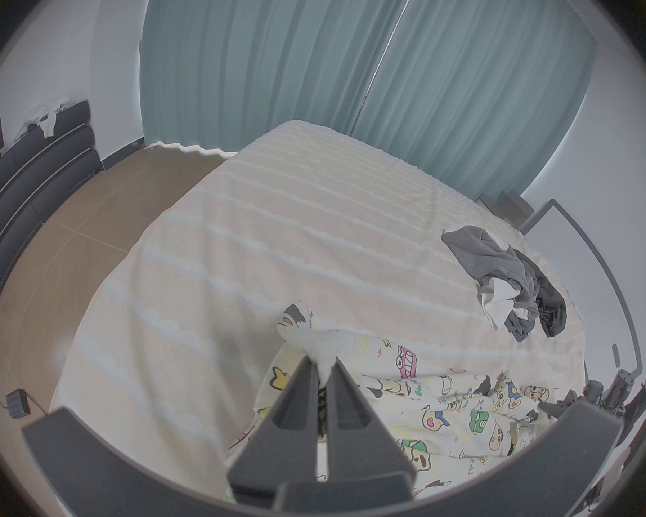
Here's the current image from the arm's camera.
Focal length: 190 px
- The spot at pixel (474, 143) nearer to the lens than the spot at pixel (459, 170)?
- Yes
- The spot at pixel (368, 103) or the spot at pixel (465, 392), farther from camera?
- The spot at pixel (368, 103)
- Estimate depth: the spot at pixel (226, 417). Give it in inches. Write numbers in words.
- Five inches
- What's the 3D distance the spot at pixel (263, 125) to the spot at pixel (226, 417)? Give it in inches. Write numbers in words.
- Fifty-eight inches
- Tell me the distance from the viewpoint to the spot at pixel (263, 125). Give it in inches. Write numbers in words.
- Forty-three inches
- What's the depth of the spot at pixel (398, 310) in this frame? Give it in inches. Write numbers in words.
- Ten inches
- Distance of the spot at pixel (459, 170) relative to the spot at pixel (465, 392)? Give it in inches. Write numbers in words.
- Sixty-three inches
- how far the spot at pixel (474, 143) from the spot at pixel (368, 103)
Give it in inches. Write numbers in words.
- Thirty-three inches
